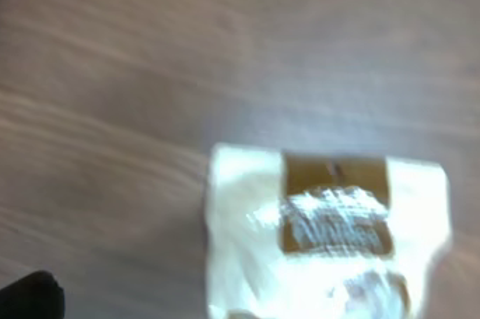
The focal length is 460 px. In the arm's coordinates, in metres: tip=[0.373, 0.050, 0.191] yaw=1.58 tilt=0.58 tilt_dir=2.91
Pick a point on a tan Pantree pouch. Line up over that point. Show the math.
Tan Pantree pouch: pixel (329, 224)
Where the gripper would land: (238, 223)
Offset right in the picture ≈ 0.058 m
Offset up in the picture ≈ -0.001 m
Picture right, in the arm's axes = (cos(yaw), sin(yaw)) = (cos(1.58), sin(1.58)) = (-0.009, 1.000)
Picture up, in the arm's axes = (-sin(yaw), cos(yaw)) = (-1.000, -0.009)
Move = offset right × picture right + offset up × picture up = 0.058 × (-0.009, 1.000) + (-0.001) × (-1.000, -0.009) = (0.000, 0.058) m
New position = tip + move = (0.373, 0.050) + (0.000, 0.058) = (0.373, 0.108) m
Length of the move = √(0.000² + 0.058²) = 0.058 m
Lined up before the move (within 0.02 m)? 0.058 ≥ 0.02, so no
